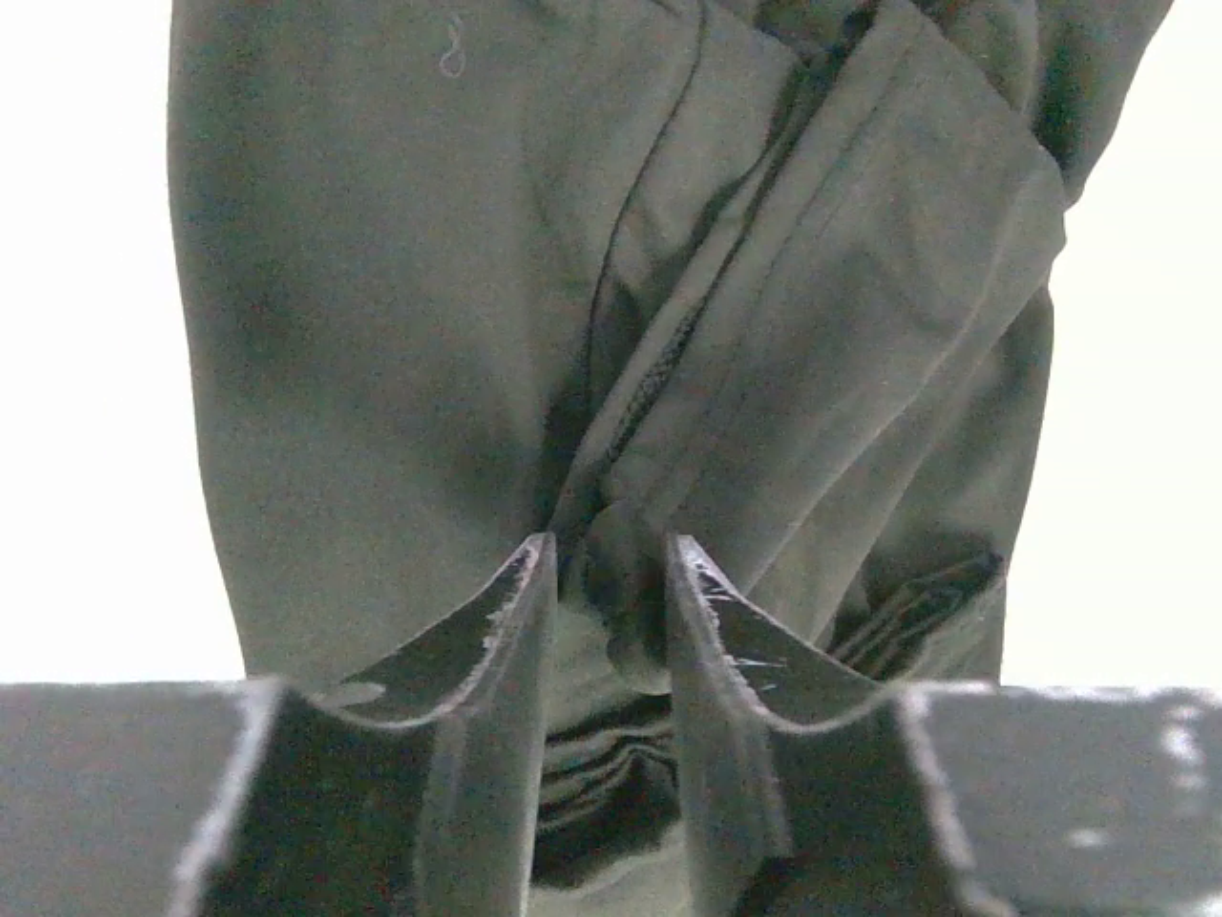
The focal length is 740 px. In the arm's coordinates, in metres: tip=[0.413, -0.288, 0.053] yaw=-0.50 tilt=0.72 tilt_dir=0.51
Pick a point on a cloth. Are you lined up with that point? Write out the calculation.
Cloth: at (613, 276)
Spot straight below the gripper: (599, 552)
Gap right in the image ≈ 0.012 m
Gap up in the image ≈ 0.053 m
Image right, in the arm's axes = (cos(yaw), sin(yaw)) = (cos(-0.50), sin(-0.50)) = (0.878, -0.479)
Image up, in the arm's axes = (-sin(yaw), cos(yaw)) = (0.479, 0.878)
Move = gap right · image right + gap up · image up = 0.012 · (0.878, -0.479) + 0.053 · (0.479, 0.878) = (0.036, 0.041) m
Goal = tip + move = (0.413, -0.288) + (0.036, 0.041) = (0.449, -0.247) m
Length of the move = √(0.036² + 0.041²) = 0.055 m
Lined up (within 0.02 m)? 0.055 ≥ 0.02, so no
